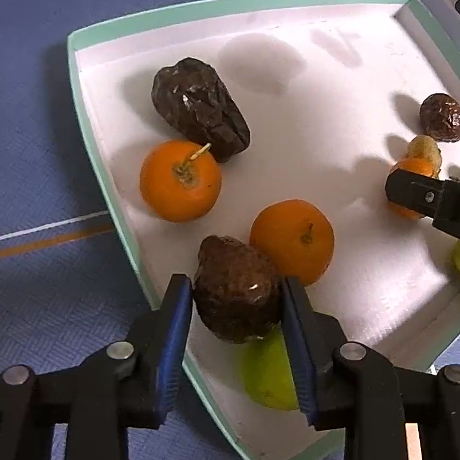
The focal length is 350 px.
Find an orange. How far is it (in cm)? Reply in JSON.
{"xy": [292, 242], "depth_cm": 14.3}
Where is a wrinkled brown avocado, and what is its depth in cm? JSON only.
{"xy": [235, 299], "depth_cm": 10.6}
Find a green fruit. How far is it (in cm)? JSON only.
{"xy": [269, 373], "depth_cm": 12.0}
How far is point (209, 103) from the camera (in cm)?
16.0
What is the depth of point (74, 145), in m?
0.166
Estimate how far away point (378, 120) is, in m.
0.223
